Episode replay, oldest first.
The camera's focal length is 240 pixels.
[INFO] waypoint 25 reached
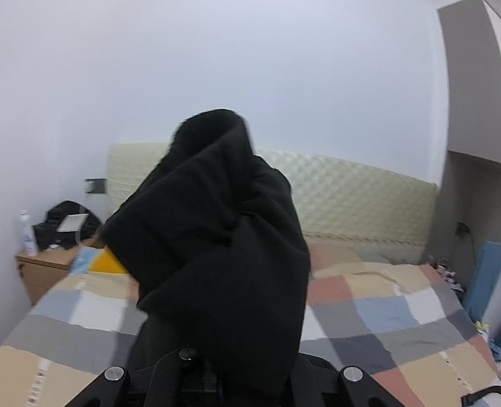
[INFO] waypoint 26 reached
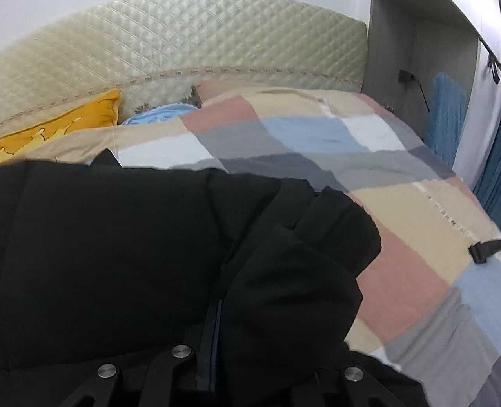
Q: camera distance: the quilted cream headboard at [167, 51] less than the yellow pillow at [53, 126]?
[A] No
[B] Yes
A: A
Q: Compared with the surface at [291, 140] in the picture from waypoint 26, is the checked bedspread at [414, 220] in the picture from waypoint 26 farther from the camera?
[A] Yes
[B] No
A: B
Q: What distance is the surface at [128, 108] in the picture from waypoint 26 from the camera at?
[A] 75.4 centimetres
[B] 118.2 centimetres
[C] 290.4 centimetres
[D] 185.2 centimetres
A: A
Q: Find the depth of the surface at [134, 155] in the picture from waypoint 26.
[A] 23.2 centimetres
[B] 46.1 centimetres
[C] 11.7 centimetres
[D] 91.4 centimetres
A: B
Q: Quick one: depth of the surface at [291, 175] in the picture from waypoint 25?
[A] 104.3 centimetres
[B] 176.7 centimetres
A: A
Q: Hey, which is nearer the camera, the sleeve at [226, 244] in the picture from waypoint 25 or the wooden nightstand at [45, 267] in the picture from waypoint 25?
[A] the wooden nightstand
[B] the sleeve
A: B
